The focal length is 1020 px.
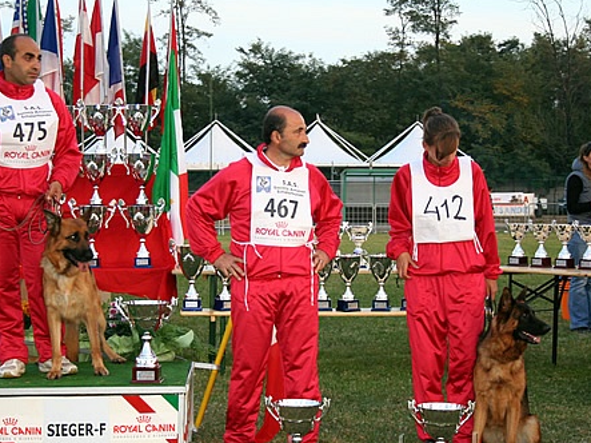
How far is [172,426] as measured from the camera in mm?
4973

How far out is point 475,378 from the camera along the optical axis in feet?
17.0

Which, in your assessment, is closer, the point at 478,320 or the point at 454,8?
the point at 478,320

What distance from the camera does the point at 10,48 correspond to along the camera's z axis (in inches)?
207

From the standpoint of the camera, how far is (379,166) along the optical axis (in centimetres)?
2959

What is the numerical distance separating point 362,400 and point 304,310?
211cm

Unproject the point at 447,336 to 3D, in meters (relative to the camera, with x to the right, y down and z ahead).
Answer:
(0.78, 0.59, 5.25)

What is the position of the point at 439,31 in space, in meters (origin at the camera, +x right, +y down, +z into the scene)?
(6.72, -8.87, 47.64)

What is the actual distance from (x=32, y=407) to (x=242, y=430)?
3.37ft

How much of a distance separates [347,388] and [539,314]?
16.3 ft

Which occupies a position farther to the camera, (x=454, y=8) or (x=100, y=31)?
(x=454, y=8)

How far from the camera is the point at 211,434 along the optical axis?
5.85 metres

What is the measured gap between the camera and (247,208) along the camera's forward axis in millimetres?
4958

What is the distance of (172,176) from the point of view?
8605 millimetres

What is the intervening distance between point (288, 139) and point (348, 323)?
21.4 feet

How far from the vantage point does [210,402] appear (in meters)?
6.78

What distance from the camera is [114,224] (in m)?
8.59

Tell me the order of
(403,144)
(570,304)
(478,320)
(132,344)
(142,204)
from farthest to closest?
(403,144) → (570,304) → (142,204) → (132,344) → (478,320)

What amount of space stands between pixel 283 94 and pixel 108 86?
131 feet

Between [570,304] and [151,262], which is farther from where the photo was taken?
[570,304]

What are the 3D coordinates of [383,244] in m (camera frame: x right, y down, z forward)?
(1.87, 0.49, 21.64)

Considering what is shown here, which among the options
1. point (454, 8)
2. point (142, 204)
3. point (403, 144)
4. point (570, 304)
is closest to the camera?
point (142, 204)

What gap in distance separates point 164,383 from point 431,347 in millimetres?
1360
